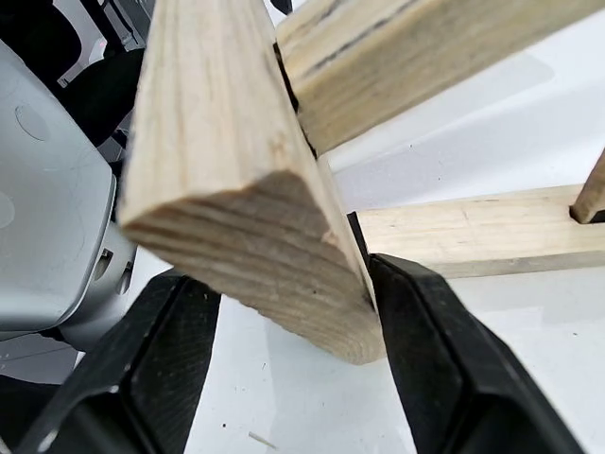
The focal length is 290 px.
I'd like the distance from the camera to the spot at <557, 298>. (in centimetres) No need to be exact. 13 centimetres from the camera.
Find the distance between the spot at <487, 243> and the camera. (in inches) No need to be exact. The depth is 5 inches.
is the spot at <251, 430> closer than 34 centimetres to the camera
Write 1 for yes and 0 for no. 1
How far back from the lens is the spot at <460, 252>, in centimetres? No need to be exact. Roughly 13 centimetres from the viewpoint.
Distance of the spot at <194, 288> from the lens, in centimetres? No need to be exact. Somewhere near 8 centimetres.
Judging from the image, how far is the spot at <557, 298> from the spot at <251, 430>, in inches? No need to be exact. It's about 6 inches.
